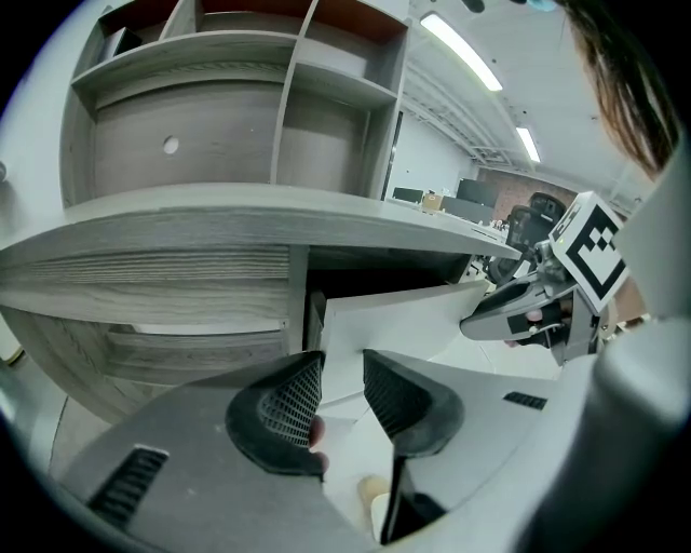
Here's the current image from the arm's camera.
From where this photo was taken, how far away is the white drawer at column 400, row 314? Maybe 4.4 inches.
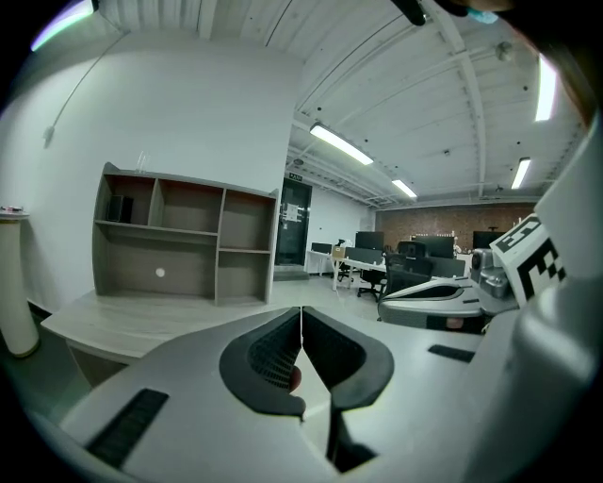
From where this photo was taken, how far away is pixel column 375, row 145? Maybe 84.4 inches.
